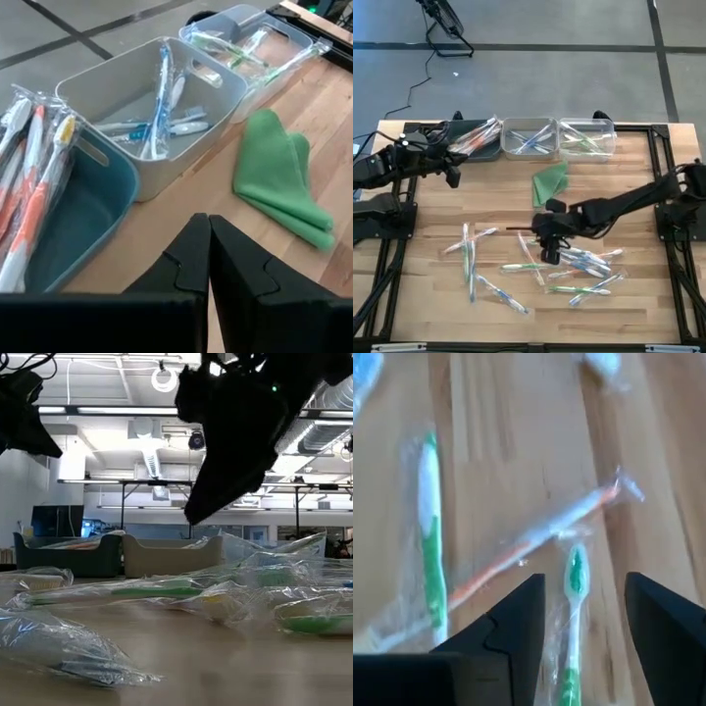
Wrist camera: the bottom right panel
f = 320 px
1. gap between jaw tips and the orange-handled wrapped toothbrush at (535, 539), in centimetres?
7.2 cm
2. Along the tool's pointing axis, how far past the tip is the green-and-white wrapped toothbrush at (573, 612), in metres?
0.050 m
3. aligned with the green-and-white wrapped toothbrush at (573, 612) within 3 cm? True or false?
false
